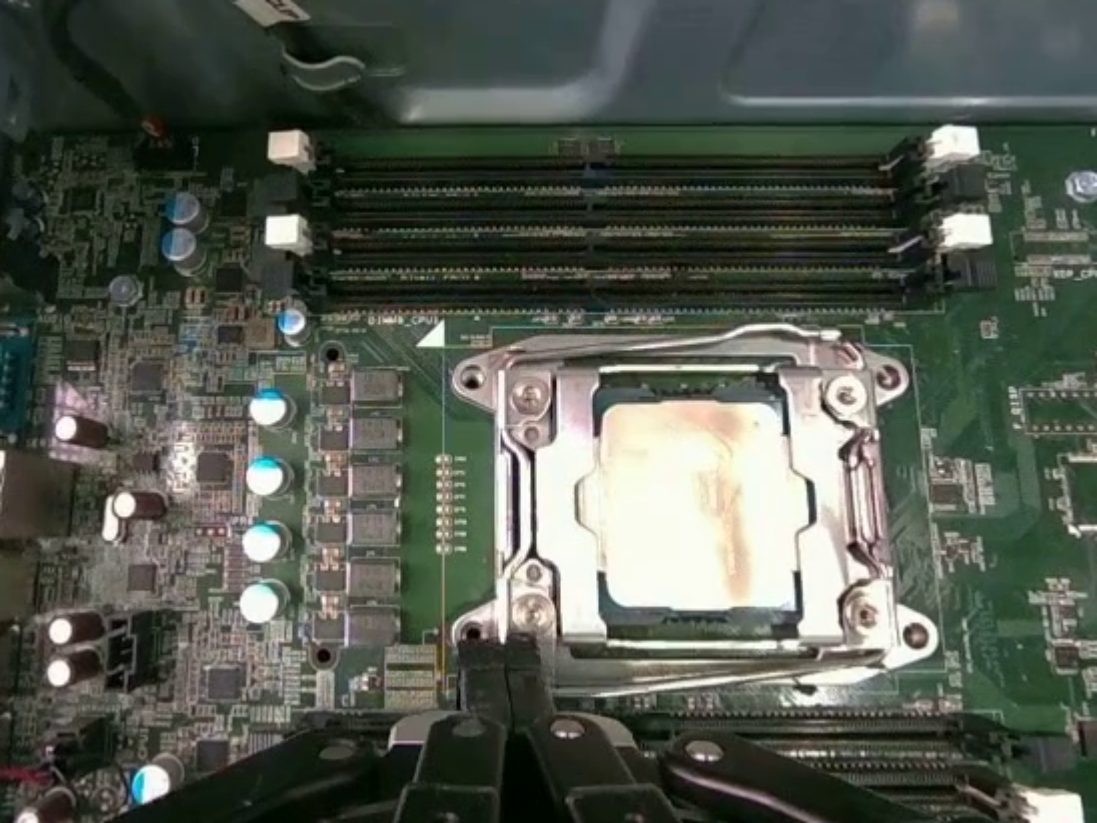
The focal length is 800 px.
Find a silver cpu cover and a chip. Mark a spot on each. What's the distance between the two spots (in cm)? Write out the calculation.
Silver cpu cover: pixel (671, 515), depth ≈ 16.6 cm
Chip: pixel (223, 677), depth ≈ 16.9 cm
Offset in the image plane ≈ 10.1 cm
Depth offset = 16.9 − 16.6 = 0.3 cm
Distance = √(offset in the image plane² + depth offset²) = √(10.1² + 0.3²) = 10.1 cm
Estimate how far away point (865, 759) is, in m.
0.161
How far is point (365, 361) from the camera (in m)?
0.182
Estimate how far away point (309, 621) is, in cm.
17.1
